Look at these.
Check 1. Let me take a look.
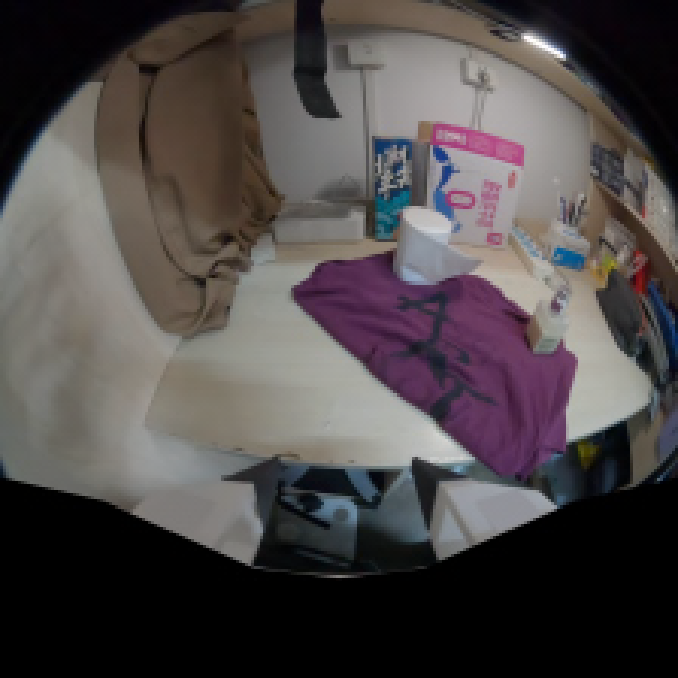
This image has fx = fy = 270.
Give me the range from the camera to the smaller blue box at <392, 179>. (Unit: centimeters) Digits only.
43.7
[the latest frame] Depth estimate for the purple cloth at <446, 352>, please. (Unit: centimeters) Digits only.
32.1
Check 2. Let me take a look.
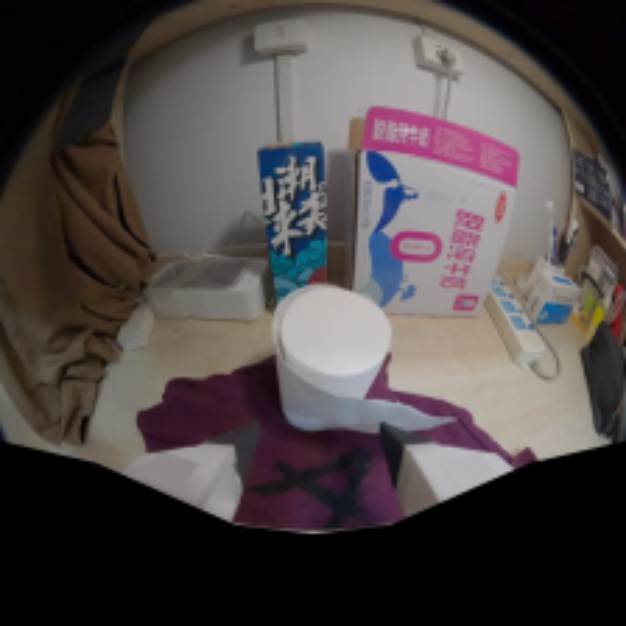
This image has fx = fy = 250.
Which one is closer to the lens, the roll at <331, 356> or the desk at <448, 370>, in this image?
roll
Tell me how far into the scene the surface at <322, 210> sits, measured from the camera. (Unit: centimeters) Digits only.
25.2
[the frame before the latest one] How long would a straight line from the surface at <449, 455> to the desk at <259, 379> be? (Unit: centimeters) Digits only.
24.7
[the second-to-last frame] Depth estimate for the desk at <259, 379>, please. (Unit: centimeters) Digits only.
32.8
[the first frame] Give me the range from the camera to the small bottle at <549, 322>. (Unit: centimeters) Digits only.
27.5
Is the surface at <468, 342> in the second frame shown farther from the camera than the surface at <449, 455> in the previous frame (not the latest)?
Yes.
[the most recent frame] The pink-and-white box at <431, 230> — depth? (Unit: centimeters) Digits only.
25.7
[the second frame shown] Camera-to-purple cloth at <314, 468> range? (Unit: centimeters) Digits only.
18.4
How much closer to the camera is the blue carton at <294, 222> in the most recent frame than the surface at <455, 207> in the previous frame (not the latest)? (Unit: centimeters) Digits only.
21.0
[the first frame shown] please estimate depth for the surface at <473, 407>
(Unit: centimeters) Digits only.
27.0
